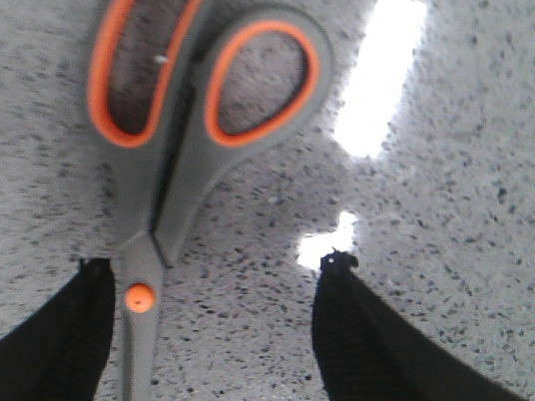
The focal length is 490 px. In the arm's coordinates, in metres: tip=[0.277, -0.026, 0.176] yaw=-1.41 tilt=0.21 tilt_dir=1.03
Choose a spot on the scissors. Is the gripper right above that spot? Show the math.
Scissors: pixel (159, 197)
Going straight down, the gripper lands at: (238, 213)
Gap right in the picture ~ -0.027 m
Gap up in the picture ~ 0.006 m
Picture right, in the arm's axes = (cos(yaw), sin(yaw)) = (cos(-1.41), sin(-1.41)) = (0.160, -0.987)
Picture up, in the arm's axes = (-sin(yaw), cos(yaw)) = (0.987, 0.160)
Move = gap right * picture right + gap up * picture up = -0.027 * (0.160, -0.987) + 0.006 * (0.987, 0.160) = (0.002, 0.028) m
Target = tip + move = (0.277, -0.026) + (0.002, 0.028) = (0.279, 0.002) m
Length of the move = sqrt(0.002**2 + 0.028**2) = 0.028 m
Lined up (within 0.02 m)? 0.028 >= 0.02, so no
